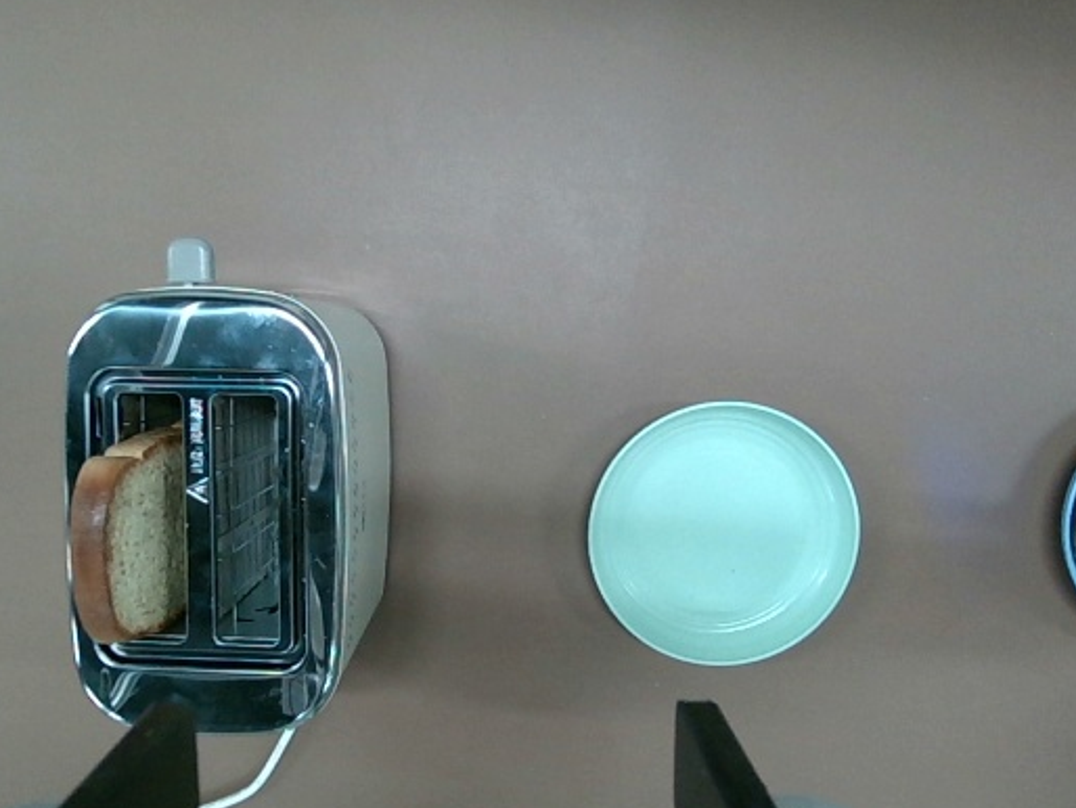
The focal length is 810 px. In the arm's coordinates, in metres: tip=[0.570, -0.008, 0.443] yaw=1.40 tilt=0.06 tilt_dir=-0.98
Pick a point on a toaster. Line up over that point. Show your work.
Toaster: pixel (350, 488)
Spot straight below the gripper: (501, 418)
Offset right in the picture ≈ -0.080 m
Offset up in the picture ≈ -0.016 m
Picture right, in the arm's axes = (cos(yaw), sin(yaw)) = (cos(1.40), sin(1.40)) = (0.170, 0.985)
Picture up, in the arm's axes = (-sin(yaw), cos(yaw)) = (-0.985, 0.170)
Move = offset right × picture right + offset up × picture up = -0.080 × (0.170, 0.985) + (-0.016) × (-0.985, 0.170) = (0.002, -0.082) m
Goal = tip + move = (0.570, -0.008) + (0.002, -0.082) = (0.572, -0.090) m
Length of the move = √(0.002² + (-0.082)²) = 0.082 m
Lined up already (within 0.02 m)? 0.082 ≥ 0.02, so no
